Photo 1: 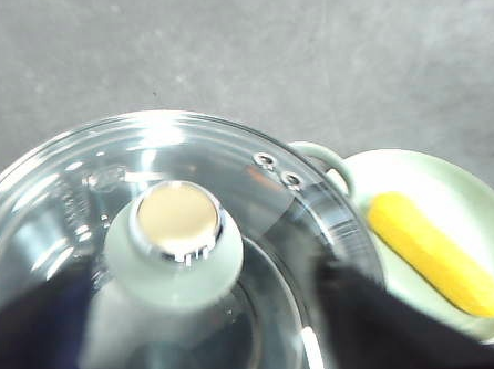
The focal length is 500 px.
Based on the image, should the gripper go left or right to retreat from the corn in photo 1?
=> left
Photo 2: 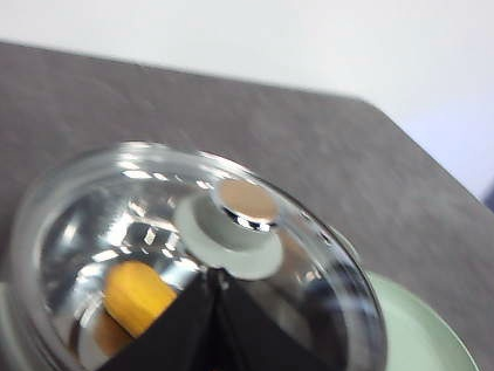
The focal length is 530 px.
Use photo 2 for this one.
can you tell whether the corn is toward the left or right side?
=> left
